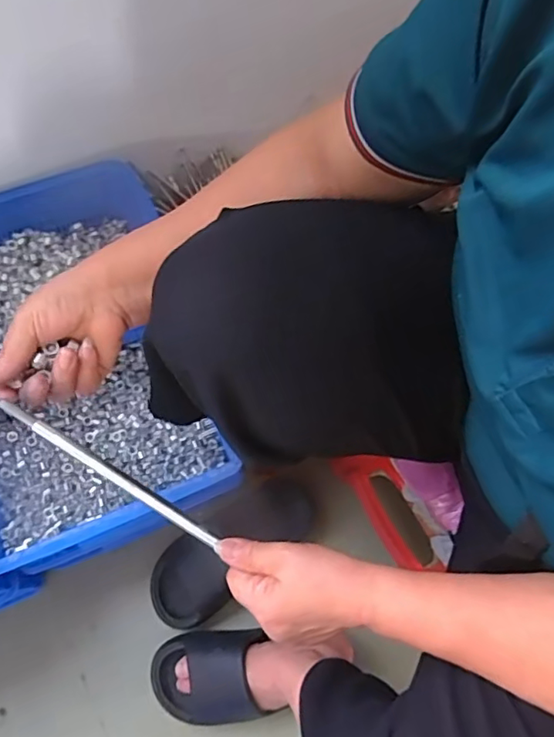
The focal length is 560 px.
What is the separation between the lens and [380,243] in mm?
359

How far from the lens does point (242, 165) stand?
17.31 inches

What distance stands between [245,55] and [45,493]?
1.920ft

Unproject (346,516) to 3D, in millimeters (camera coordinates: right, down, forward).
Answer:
(102, 216, 807)

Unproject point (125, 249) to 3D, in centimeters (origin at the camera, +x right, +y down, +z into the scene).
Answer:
(-11.9, -9.3, 43.4)

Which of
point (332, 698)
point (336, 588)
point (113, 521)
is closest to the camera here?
point (336, 588)

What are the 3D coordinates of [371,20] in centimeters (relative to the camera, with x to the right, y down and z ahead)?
(11.9, -44.0, 72.5)

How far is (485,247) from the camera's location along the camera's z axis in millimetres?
299

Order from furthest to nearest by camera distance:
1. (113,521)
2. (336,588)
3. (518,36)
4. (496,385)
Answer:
(113,521), (336,588), (496,385), (518,36)

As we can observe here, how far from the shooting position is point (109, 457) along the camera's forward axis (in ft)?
2.249

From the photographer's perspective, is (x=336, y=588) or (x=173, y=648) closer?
(x=336, y=588)

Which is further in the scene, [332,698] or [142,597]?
[142,597]

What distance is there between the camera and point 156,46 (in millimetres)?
625

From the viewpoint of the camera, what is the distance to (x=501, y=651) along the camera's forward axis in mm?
350

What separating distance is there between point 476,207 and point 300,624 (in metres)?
0.303

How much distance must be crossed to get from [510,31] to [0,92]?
535 mm

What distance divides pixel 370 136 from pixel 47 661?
760mm

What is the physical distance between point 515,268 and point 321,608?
26.3 cm

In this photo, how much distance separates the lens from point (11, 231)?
2.250ft

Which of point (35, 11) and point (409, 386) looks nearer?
point (409, 386)

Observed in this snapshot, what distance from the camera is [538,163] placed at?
25.3cm

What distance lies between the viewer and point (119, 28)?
58.3 cm

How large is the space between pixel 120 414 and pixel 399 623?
43.3 cm
